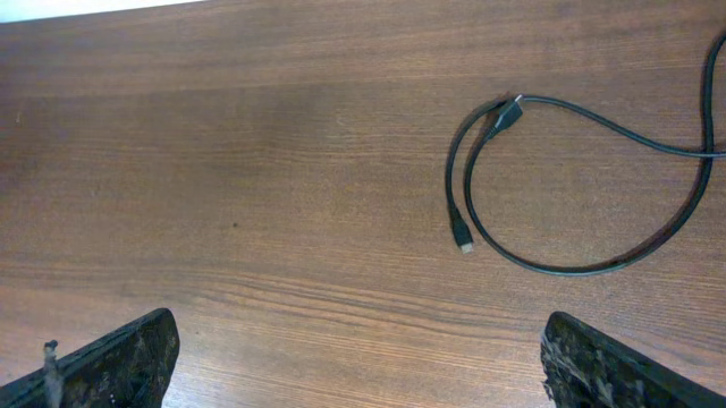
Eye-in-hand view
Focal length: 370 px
Prompt: In image terms, is the small plug at pixel (464,243) left of the end effector?
Response: No

Prompt: Depth to the small plug at pixel (464,243), please.
Response: The small plug at pixel (464,243) sits about 36.0 centimeters away.

